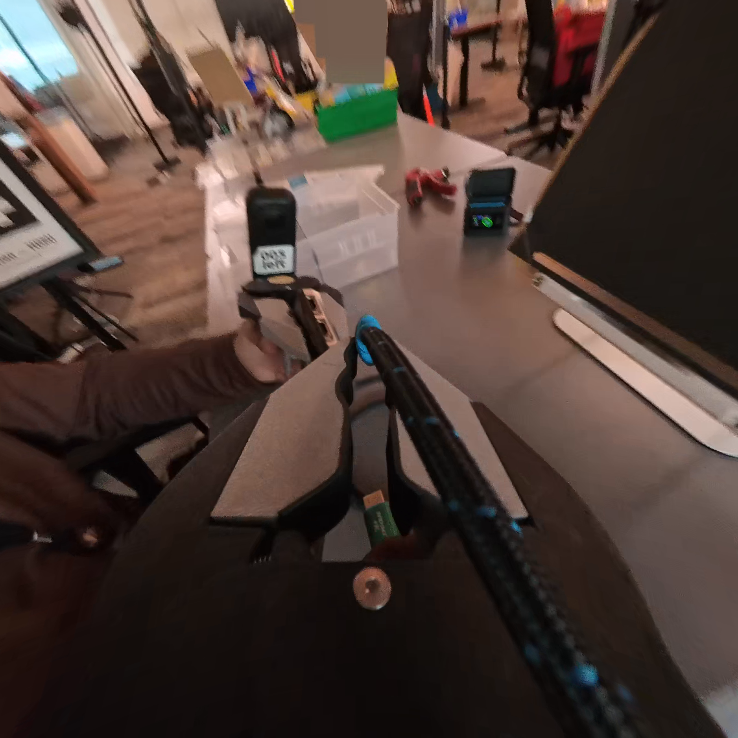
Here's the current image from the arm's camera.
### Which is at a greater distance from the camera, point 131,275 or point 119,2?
point 119,2

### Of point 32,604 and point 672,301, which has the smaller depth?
point 672,301

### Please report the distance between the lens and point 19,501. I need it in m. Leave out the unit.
0.33

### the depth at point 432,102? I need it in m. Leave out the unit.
3.27

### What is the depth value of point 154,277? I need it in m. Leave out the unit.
2.37

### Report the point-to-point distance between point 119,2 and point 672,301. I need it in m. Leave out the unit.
7.51

